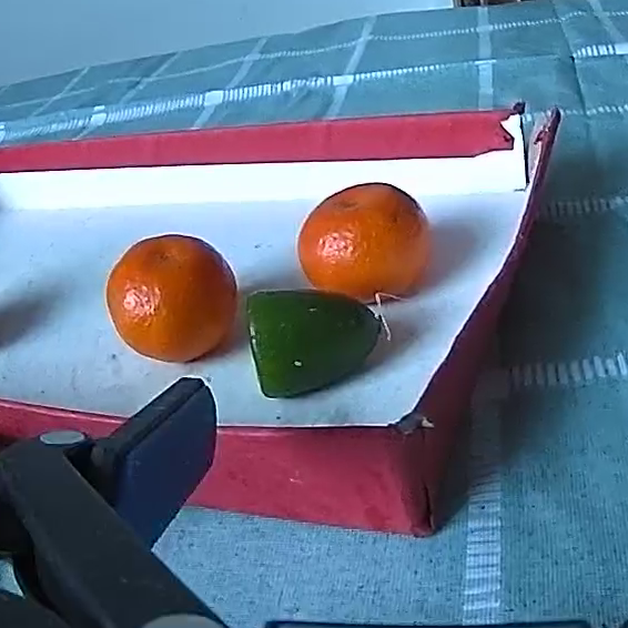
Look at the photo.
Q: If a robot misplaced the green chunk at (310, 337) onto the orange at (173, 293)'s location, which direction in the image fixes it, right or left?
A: right
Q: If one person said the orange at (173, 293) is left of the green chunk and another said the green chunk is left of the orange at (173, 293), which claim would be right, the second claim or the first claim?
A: the first claim
